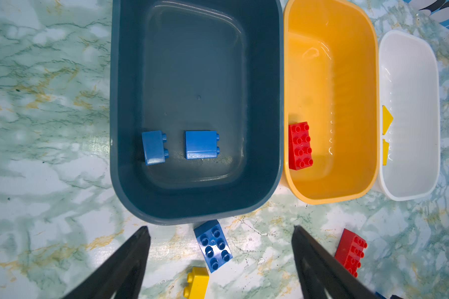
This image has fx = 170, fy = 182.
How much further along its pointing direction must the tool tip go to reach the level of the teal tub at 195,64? 7.0 inches.
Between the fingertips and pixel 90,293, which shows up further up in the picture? The fingertips.
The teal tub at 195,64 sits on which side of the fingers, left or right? Left.
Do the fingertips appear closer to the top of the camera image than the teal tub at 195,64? No.
